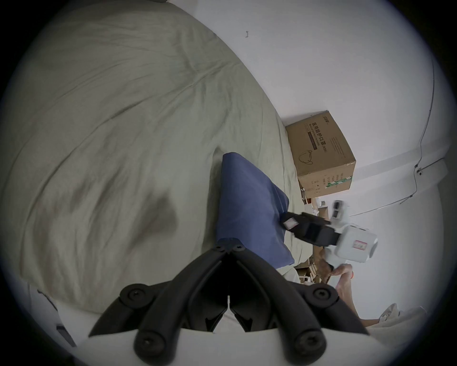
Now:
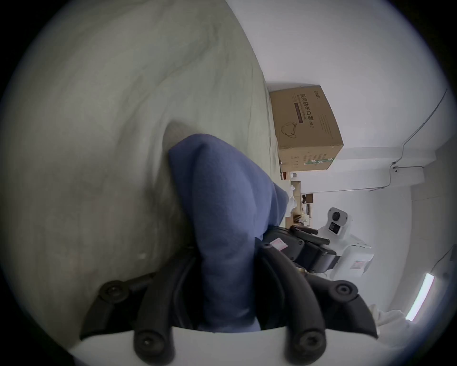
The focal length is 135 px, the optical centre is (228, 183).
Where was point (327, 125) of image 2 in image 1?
[339, 146]
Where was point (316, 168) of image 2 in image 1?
[338, 189]
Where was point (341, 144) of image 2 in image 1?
[354, 161]
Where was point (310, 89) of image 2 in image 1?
[319, 116]
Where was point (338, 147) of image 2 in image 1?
[352, 164]
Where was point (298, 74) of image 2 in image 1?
[306, 105]
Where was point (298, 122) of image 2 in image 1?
[313, 149]
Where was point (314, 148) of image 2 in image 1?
[329, 170]
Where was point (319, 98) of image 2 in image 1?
[328, 123]
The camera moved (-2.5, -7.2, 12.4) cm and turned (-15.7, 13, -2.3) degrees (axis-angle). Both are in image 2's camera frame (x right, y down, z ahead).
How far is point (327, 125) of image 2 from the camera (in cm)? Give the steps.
Match in image 1: (339, 146)
Lens distortion: too large to triangulate
Estimated depth ≈ 74.3 cm
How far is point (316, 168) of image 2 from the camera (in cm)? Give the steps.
Match in image 1: (338, 189)
Lens distortion: too large to triangulate
Estimated depth ≈ 110.6 cm
